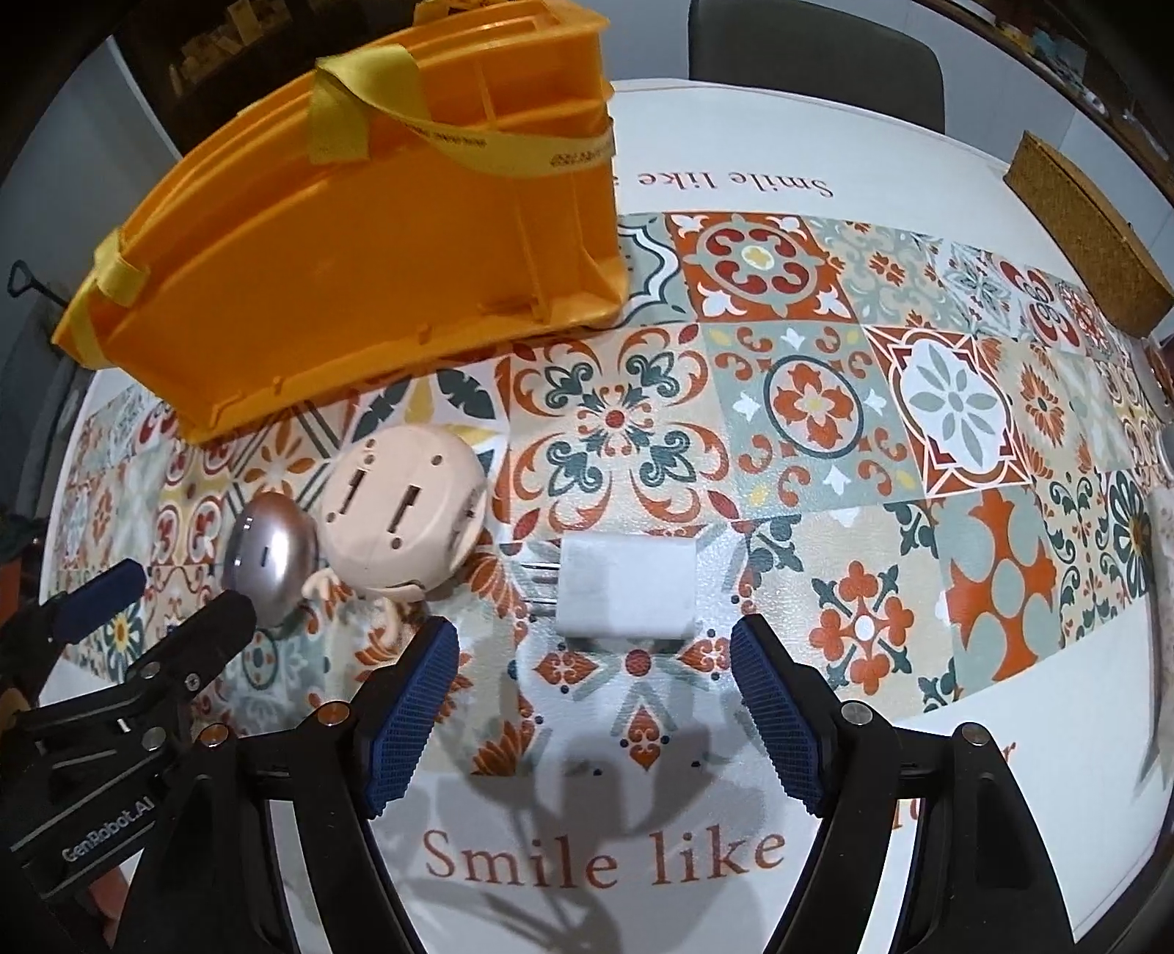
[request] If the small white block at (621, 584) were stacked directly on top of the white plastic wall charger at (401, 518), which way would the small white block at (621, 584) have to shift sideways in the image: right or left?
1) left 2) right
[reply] 1
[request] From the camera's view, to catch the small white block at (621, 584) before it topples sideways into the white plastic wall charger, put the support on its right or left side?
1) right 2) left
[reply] 2
